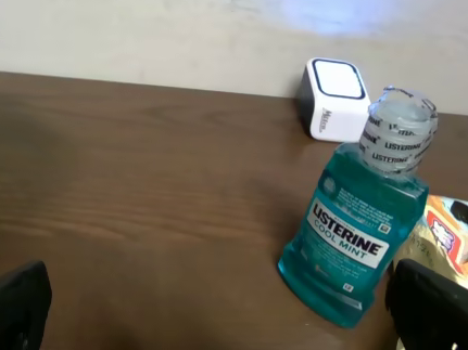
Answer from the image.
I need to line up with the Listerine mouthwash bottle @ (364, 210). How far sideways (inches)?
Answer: From here, 3.7 inches to the right.
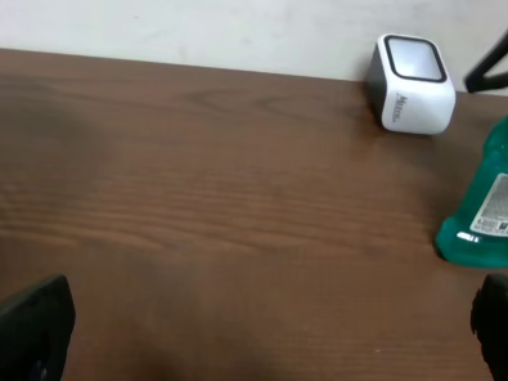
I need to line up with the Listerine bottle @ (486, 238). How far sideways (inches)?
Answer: From here, 6.7 inches to the right.
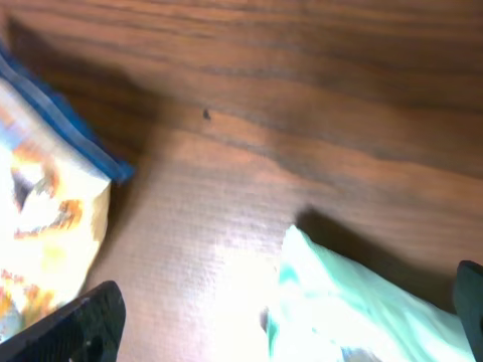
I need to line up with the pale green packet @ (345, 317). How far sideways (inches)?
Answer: From here, 1.2 inches to the right.
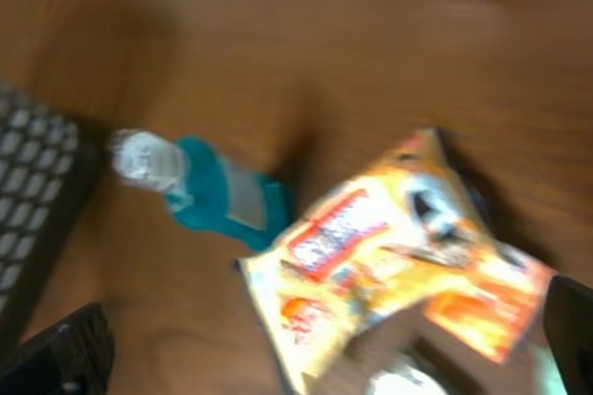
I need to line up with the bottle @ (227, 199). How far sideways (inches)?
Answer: From here, 2.7 inches to the left.
